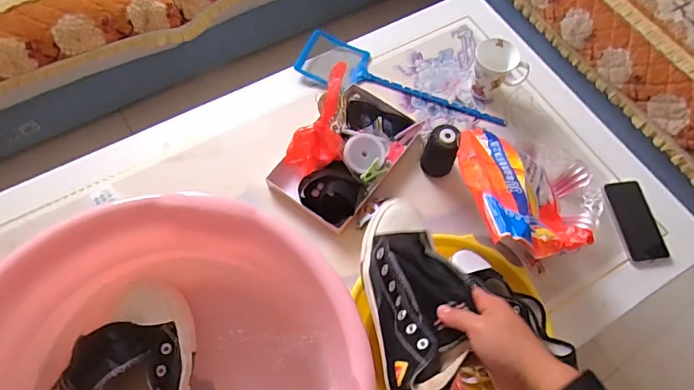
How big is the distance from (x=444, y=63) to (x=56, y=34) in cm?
95.3

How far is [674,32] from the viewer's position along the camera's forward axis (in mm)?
1194

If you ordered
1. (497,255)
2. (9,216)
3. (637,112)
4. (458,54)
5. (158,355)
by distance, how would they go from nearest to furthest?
(158,355) < (497,255) < (9,216) < (458,54) < (637,112)

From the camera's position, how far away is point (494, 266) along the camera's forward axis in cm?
76.1

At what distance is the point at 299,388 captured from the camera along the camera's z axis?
0.495 m

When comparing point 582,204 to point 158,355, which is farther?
point 582,204

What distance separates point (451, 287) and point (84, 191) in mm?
743

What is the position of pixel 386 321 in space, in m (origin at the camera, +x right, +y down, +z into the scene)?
(0.046, 0.149, 0.556)

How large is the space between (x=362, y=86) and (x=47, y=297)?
28.20 inches

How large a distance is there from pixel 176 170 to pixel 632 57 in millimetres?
1167

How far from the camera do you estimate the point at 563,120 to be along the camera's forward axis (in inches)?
40.42

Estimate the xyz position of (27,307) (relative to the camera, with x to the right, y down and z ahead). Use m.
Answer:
(-0.317, 0.111, 0.467)

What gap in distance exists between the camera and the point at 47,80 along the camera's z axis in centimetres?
123.9

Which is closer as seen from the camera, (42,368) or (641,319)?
(42,368)

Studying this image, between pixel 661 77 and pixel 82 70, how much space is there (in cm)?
152.2

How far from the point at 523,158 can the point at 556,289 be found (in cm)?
25.7

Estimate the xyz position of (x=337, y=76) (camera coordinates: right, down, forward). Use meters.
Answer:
(-0.017, -0.215, 0.854)

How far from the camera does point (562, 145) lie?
0.968m

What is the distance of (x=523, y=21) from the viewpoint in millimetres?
1483

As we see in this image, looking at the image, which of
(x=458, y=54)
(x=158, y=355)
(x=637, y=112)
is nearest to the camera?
(x=158, y=355)

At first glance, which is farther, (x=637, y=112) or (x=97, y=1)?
(x=637, y=112)

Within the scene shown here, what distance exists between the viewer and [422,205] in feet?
3.131

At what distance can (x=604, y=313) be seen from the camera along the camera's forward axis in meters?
0.866
